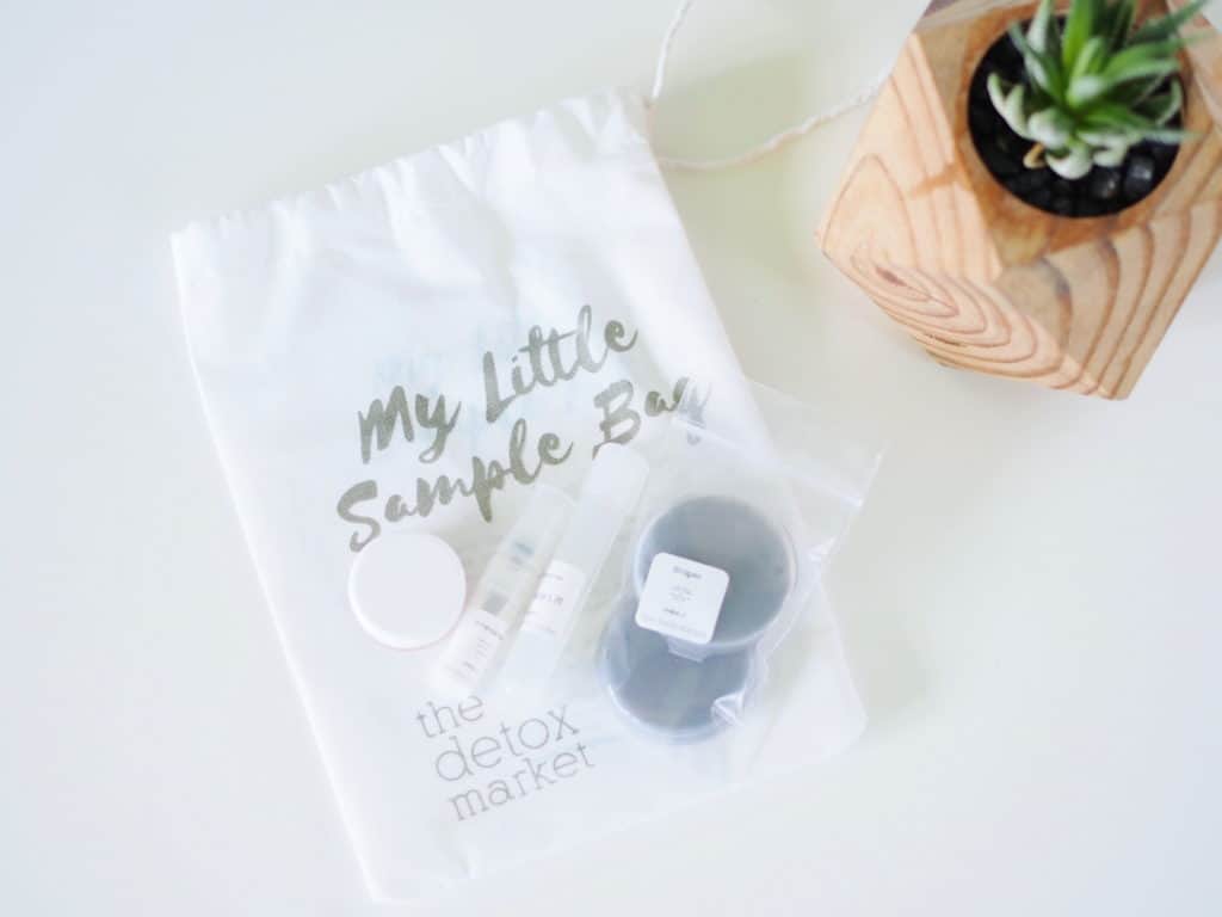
Operator: From where this photo was taken, how far away is the white label sticker at 682,598?
(A) 45.3 cm
(B) 30.8 cm
Robot: (A) 45.3 cm
Operator: Estimate the camera's range to the clear plastic zip bag at 704,566.
(A) 87.9 cm
(B) 23.5 cm
(C) 45.5 cm
Robot: (C) 45.5 cm
Operator: What distance separates the skincare sample product at 574,567 from the camera?
(A) 75.8 cm
(B) 46.5 cm
(C) 28.5 cm
Robot: (B) 46.5 cm
